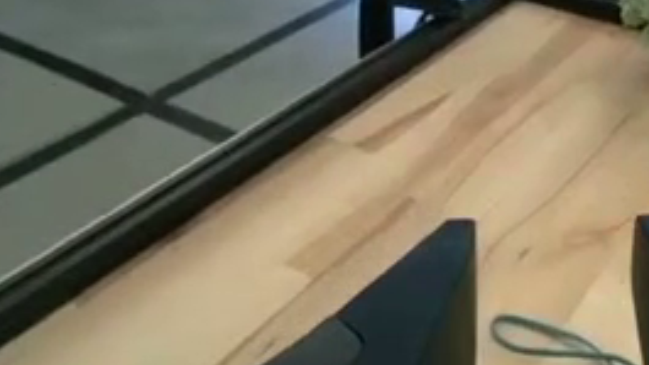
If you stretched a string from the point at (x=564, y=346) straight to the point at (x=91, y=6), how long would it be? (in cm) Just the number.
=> 292.2
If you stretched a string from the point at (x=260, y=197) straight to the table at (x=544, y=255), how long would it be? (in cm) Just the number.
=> 18.1
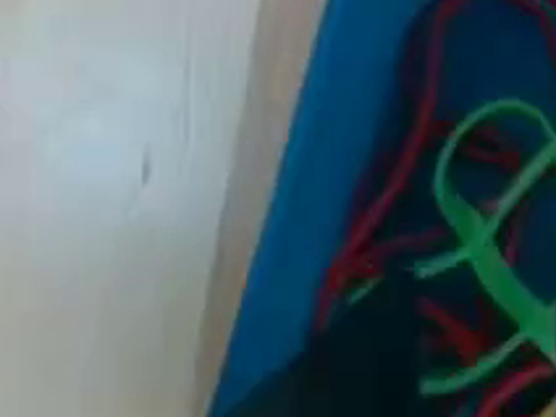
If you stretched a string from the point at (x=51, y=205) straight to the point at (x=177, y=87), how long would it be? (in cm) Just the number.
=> 3.2
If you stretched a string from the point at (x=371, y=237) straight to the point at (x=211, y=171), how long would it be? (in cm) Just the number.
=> 3.3
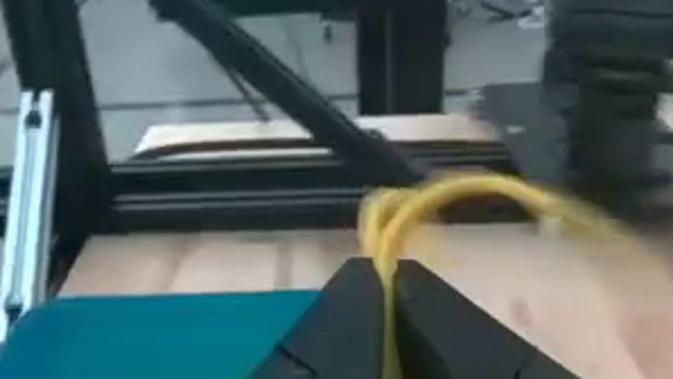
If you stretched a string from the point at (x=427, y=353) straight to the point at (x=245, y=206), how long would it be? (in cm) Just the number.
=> 42.3
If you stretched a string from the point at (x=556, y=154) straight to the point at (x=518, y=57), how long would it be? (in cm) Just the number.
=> 271.2
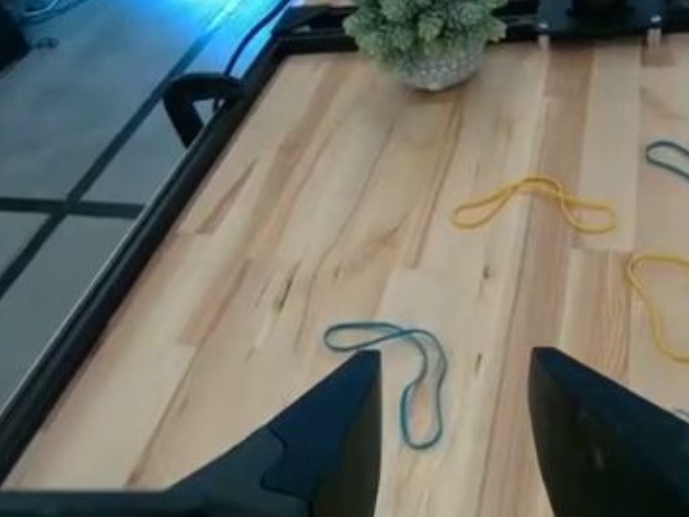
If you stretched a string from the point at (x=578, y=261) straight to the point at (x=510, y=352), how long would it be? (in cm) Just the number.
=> 9.3
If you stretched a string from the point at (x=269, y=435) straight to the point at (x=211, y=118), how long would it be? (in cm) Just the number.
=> 65.2
